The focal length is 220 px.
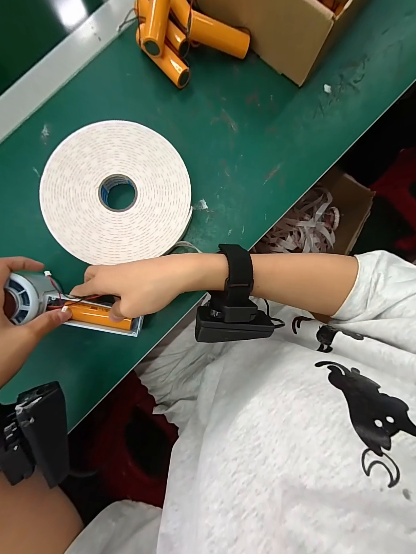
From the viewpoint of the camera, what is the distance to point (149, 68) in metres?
0.28

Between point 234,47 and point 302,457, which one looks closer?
point 302,457

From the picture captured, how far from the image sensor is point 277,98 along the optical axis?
282mm

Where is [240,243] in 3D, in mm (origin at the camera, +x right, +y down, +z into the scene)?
(40, -42, 278)

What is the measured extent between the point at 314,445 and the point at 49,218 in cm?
32.1

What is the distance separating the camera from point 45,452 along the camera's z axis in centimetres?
16.8

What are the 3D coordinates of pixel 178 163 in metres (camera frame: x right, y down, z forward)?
(-0.034, -0.129, 0.256)

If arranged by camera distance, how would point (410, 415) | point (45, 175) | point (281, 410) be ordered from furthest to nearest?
point (45, 175)
point (281, 410)
point (410, 415)

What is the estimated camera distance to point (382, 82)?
29.1cm

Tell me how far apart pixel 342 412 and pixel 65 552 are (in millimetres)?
263

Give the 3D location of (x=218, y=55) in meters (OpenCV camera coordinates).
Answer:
(0.013, -0.277, 0.280)

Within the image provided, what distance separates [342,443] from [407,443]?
3.6 centimetres

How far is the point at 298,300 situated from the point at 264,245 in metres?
0.57

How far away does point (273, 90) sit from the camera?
0.925ft

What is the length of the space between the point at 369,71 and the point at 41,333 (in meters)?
0.48

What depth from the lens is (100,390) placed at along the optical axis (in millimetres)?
266

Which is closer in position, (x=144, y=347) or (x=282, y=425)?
(x=282, y=425)

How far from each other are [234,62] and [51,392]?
1.330ft

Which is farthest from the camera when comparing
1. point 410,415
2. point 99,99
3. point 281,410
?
point 99,99

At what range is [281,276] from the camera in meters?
0.21

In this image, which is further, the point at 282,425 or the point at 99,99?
the point at 99,99

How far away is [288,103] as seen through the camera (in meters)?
0.28

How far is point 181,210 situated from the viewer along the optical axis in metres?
0.26
